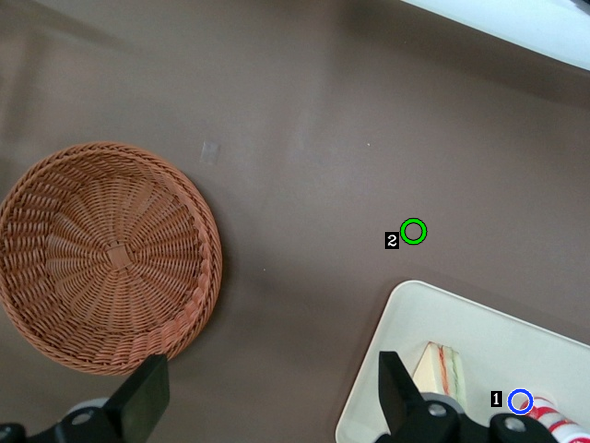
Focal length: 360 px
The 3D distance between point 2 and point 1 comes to 28 centimeters.
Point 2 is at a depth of 49 centimeters.
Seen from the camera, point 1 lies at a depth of 49 centimeters.
